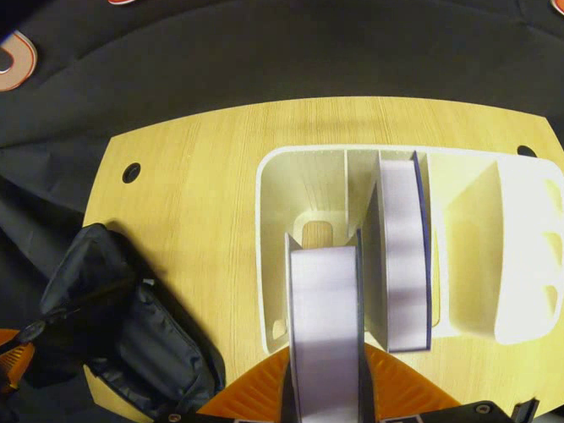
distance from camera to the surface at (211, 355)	36.3 cm
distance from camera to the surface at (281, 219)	32.6 cm
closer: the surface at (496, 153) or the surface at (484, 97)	The surface at (496, 153)
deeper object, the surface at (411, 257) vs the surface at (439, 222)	The surface at (439, 222)
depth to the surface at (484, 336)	21.6 cm
